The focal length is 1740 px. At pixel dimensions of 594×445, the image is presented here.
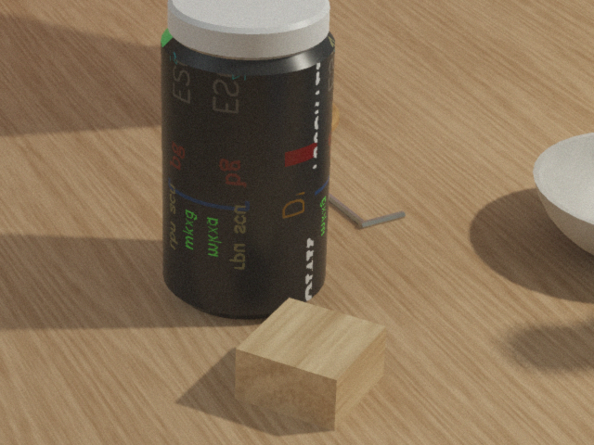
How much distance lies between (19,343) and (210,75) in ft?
0.50

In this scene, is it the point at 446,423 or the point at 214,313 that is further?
the point at 214,313

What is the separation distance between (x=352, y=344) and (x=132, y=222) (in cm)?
18.9

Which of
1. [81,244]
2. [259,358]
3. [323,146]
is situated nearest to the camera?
[259,358]

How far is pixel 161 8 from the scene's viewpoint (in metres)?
1.16

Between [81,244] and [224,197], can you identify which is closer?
[224,197]

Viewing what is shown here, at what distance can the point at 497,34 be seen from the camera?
113.8 cm

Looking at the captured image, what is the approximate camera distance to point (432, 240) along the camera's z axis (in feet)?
2.92

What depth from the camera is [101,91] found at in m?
1.04

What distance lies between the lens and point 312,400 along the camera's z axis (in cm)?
74.0

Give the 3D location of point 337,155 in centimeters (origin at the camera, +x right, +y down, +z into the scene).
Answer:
(2.3, -3.8, 97.5)

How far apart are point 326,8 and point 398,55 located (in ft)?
1.10

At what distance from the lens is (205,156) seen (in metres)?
0.78

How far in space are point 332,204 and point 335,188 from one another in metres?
0.02

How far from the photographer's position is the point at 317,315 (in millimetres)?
774

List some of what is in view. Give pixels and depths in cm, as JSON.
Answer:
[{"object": "hex key", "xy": [359, 220], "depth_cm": 90.1}]

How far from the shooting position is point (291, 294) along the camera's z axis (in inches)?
32.01

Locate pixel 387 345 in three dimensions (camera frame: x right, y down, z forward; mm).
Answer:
(42, 57, 802)
